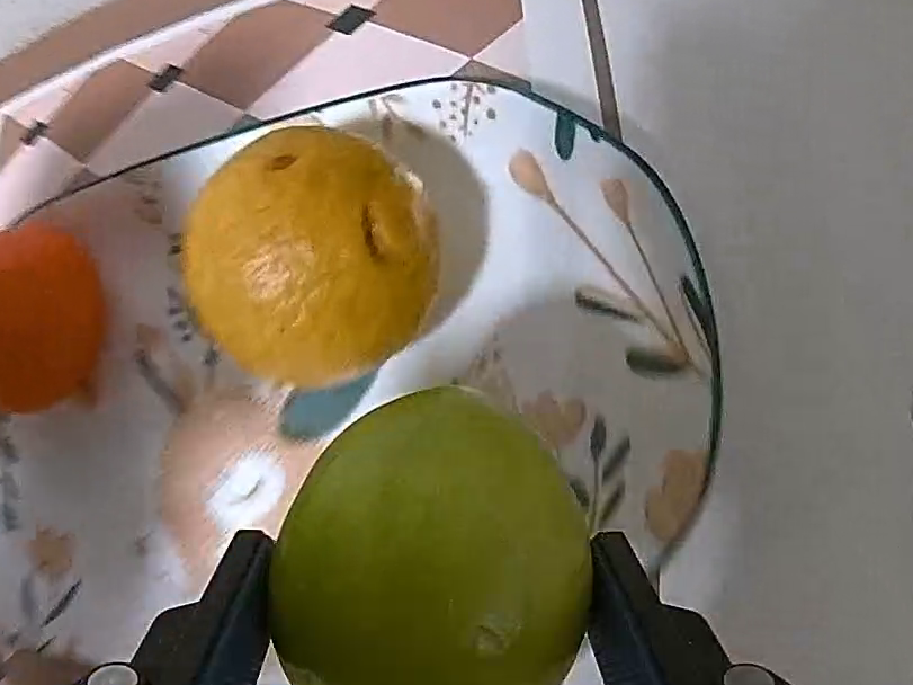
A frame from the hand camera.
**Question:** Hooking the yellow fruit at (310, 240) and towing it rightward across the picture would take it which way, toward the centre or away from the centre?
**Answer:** Toward the centre

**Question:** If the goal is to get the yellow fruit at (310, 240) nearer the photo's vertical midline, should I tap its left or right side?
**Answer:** Left

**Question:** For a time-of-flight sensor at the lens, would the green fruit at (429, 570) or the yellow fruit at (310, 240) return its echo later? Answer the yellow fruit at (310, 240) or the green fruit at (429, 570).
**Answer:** The yellow fruit

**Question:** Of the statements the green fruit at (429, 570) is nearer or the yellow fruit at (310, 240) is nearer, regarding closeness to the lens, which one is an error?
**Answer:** The yellow fruit is nearer

